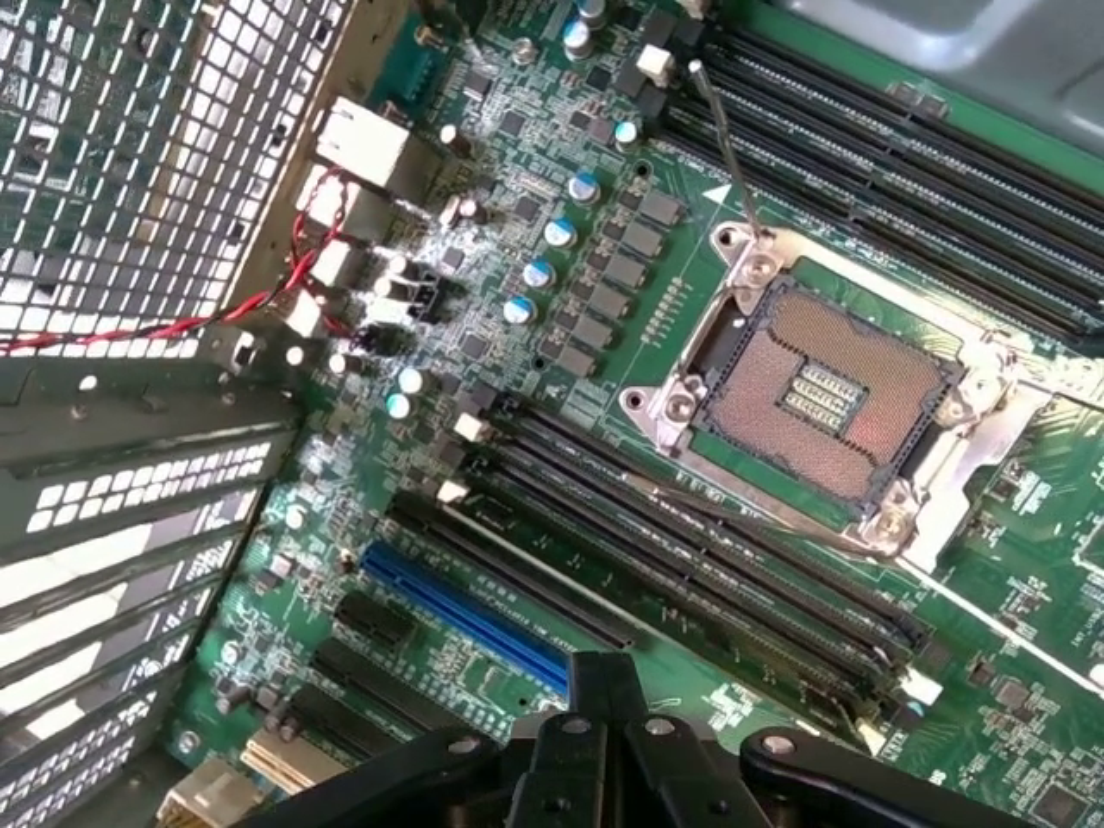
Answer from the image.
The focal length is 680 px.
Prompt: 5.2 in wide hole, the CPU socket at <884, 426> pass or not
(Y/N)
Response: Y

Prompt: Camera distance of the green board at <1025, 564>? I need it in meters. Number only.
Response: 0.20

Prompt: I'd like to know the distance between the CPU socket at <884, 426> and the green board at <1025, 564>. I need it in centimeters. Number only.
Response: 6

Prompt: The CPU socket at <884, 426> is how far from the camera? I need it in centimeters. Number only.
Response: 20

